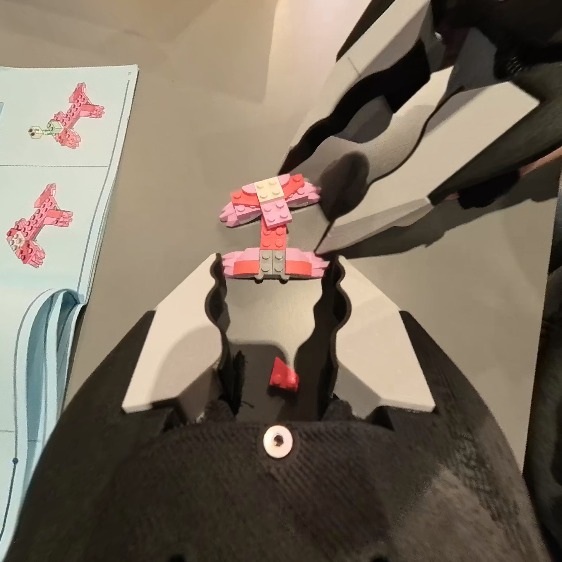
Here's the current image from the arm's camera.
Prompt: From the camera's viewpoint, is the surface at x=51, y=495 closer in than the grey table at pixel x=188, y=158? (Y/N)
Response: Y

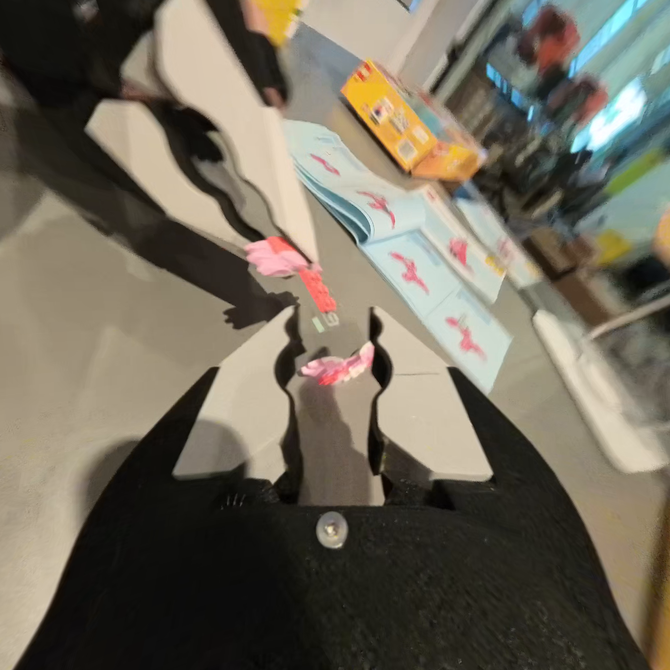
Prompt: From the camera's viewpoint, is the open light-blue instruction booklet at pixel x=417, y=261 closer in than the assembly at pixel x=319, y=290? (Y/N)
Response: N

